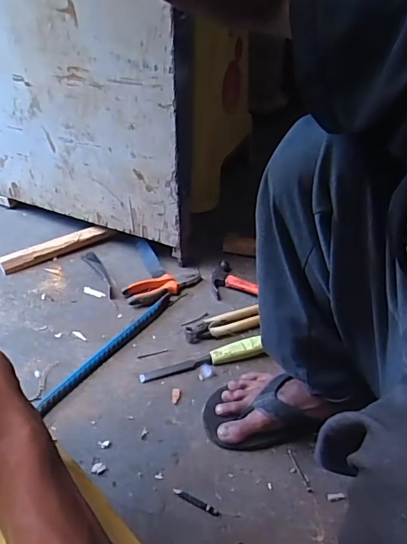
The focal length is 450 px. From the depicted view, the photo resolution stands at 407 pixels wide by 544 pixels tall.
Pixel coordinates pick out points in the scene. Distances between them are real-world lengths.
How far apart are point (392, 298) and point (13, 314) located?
2.172ft

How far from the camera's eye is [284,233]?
49.1 cm

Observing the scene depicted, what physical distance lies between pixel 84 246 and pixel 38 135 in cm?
24.2

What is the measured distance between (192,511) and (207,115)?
31.10 inches

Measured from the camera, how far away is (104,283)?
0.901 meters

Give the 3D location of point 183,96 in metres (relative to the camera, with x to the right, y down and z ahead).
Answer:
(-0.032, -0.283, 0.732)

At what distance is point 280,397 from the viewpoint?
65.6 cm

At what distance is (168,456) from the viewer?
0.642 metres

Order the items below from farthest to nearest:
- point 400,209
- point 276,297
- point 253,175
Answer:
point 253,175, point 276,297, point 400,209

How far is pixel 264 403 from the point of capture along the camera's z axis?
0.659 meters

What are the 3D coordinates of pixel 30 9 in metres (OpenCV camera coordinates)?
(-0.286, -0.432, 0.742)

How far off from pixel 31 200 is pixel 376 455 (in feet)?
3.143

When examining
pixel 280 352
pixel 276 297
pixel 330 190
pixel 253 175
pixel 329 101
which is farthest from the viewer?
pixel 253 175

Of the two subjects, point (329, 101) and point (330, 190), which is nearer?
point (329, 101)

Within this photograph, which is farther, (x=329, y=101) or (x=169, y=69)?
(x=169, y=69)

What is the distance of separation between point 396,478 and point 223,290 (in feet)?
2.237

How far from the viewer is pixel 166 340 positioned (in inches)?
31.46

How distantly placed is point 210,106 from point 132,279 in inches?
16.67

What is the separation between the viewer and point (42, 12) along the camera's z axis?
2.410ft

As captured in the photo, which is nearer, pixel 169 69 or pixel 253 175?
pixel 169 69

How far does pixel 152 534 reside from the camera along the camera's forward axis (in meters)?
0.561

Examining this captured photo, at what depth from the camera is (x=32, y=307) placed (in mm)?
849

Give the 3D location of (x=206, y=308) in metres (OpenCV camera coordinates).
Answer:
(0.006, 0.070, 0.874)
